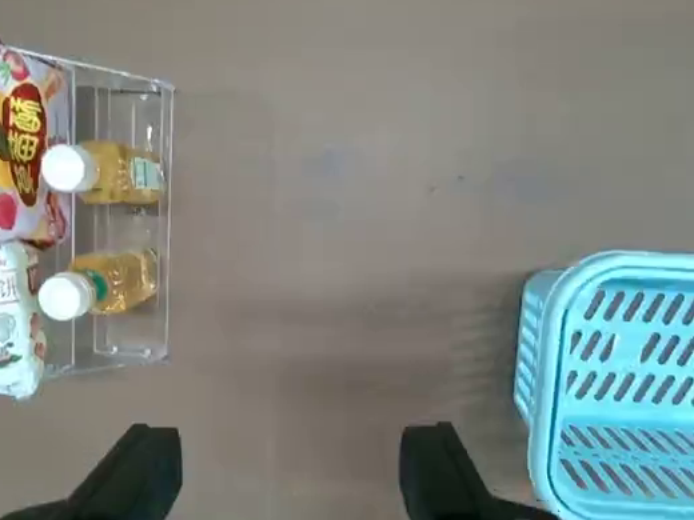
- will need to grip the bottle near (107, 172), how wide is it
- 58 mm
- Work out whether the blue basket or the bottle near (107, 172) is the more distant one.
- The blue basket
